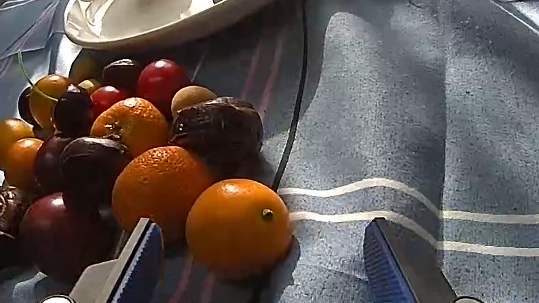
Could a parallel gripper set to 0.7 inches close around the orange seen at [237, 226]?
Nope.
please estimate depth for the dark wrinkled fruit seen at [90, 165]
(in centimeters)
About 17.2 centimeters.
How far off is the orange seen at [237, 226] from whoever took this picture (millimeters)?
About 139 millimeters.
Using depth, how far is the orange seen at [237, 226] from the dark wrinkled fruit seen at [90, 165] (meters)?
About 0.077 meters.
